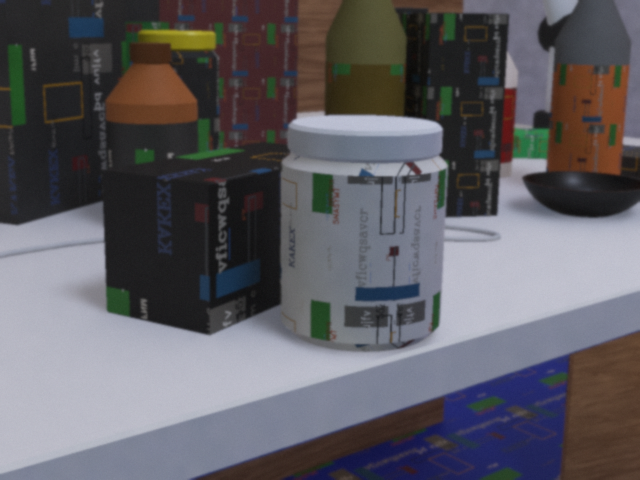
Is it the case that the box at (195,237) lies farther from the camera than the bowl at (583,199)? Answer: No
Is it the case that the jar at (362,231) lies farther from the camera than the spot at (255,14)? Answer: No
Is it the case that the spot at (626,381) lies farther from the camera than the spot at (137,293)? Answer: Yes
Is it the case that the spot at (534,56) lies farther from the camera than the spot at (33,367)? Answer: Yes
